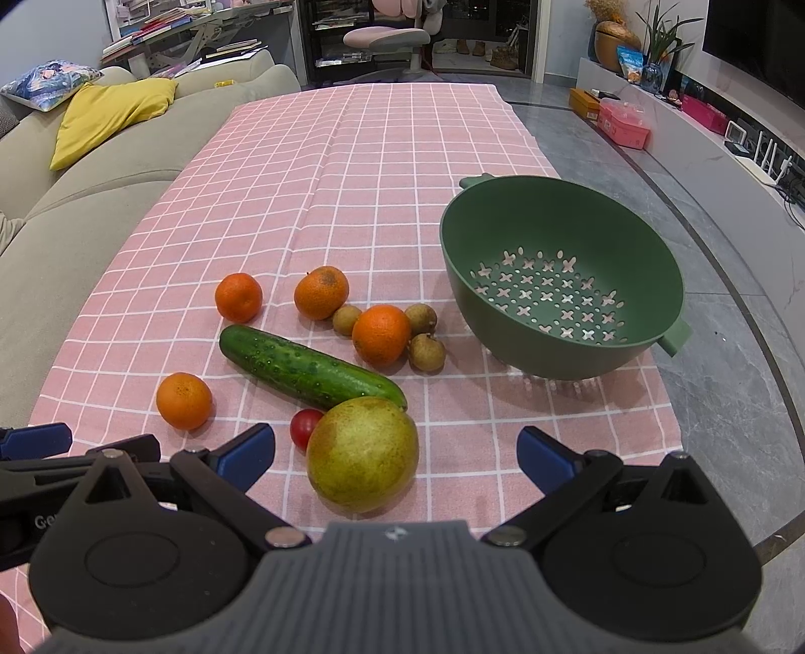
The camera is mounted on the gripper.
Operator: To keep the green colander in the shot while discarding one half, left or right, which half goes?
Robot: Left
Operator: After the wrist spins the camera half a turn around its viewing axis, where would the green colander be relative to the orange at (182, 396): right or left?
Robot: Left
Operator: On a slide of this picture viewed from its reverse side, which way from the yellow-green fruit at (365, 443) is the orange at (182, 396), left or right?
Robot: Right
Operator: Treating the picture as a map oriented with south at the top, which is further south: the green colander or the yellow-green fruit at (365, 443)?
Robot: The green colander
